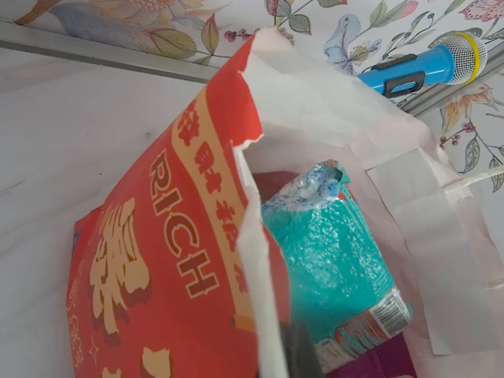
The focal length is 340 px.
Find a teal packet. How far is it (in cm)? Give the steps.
Pixel: (353, 312)
Edge pixels: (290, 182), (368, 350)
Apparent size = sqrt((368 - 290)^2 + (350 - 182)^2) = 185 px
True size ≈ 10.1 cm
Depth = focal length * true size / apparent size = 340 * 10.1 / 185 = 18.6 cm
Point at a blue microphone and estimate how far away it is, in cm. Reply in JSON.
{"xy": [451, 63], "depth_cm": 35.4}
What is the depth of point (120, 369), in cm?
17.1
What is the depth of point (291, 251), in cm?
16.9
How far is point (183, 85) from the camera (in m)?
0.437
